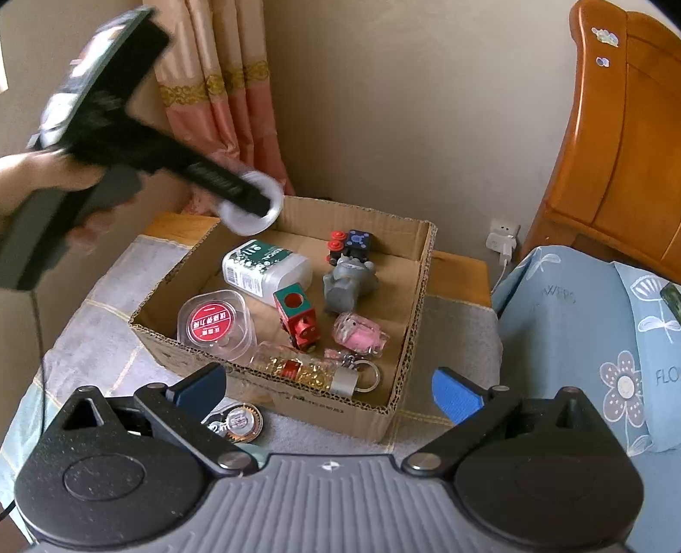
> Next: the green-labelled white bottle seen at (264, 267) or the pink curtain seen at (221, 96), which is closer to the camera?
The green-labelled white bottle
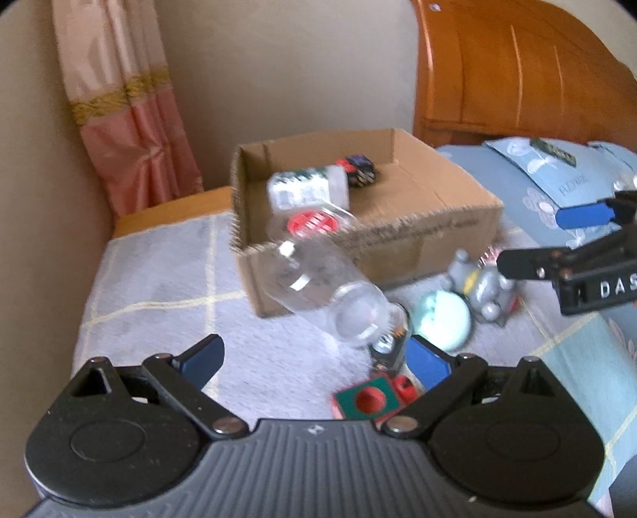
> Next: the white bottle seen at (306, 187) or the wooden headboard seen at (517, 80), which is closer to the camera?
The white bottle
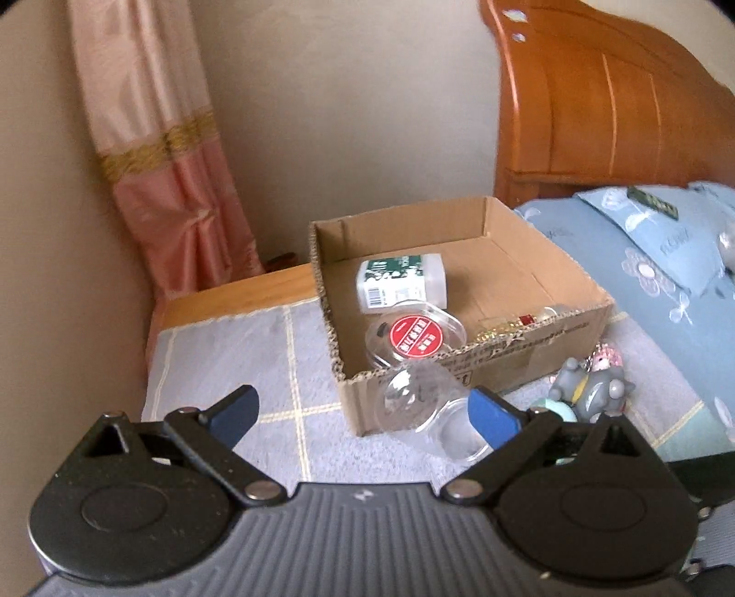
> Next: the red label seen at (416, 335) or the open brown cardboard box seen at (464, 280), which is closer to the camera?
The red label
